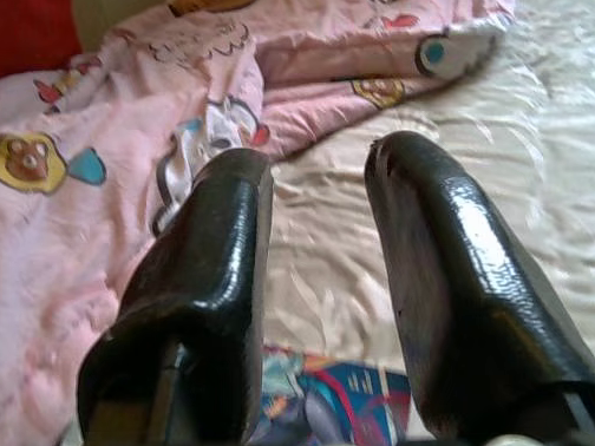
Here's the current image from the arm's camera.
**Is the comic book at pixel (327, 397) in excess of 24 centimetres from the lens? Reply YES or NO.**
YES

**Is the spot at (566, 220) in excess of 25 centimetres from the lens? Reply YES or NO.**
YES

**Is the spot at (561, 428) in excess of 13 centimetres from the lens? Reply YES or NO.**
NO

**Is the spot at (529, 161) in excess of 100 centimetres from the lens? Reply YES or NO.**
NO

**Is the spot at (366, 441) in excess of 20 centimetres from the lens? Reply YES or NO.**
YES

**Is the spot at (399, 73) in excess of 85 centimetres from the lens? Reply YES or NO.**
NO

